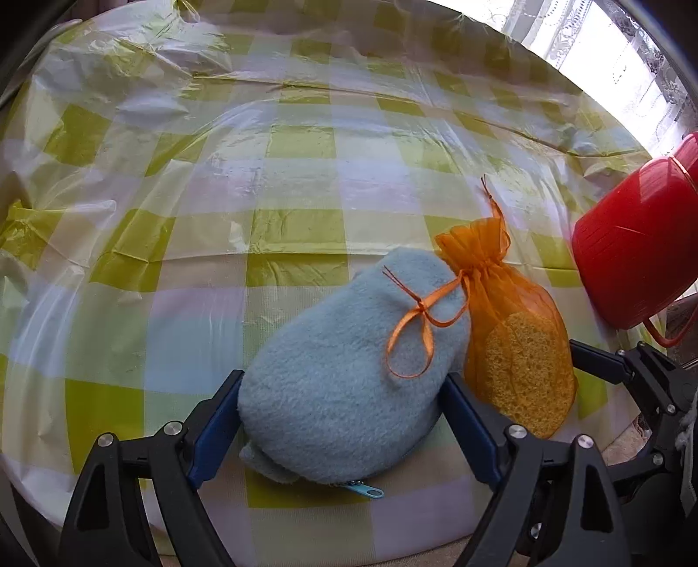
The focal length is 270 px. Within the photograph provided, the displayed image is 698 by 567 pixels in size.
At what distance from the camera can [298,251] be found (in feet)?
0.492

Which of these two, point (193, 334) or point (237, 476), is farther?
point (193, 334)

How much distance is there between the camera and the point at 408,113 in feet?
0.814

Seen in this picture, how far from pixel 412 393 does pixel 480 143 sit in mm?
301

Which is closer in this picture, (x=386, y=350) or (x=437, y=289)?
(x=386, y=350)

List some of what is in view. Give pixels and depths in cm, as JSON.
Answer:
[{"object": "checked tablecloth", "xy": [217, 175], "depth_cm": 16.6}, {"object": "fuzzy light-blue zip pouch", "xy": [349, 375], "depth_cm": 9.1}]

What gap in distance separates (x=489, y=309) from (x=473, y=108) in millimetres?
353

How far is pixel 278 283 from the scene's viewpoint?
5.51 inches

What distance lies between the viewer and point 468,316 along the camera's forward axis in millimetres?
120

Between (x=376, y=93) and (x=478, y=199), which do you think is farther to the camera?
(x=376, y=93)

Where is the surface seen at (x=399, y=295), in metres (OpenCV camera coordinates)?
(0.023, -0.003, 0.111)

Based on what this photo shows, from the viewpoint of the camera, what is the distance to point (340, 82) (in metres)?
0.253

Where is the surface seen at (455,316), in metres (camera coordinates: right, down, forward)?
(0.050, 0.007, 0.113)

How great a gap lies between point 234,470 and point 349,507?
56 millimetres

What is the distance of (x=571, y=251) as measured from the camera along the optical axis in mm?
197

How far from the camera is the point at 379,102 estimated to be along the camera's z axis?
249mm

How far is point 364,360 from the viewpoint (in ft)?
0.308

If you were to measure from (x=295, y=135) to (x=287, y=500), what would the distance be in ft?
0.835
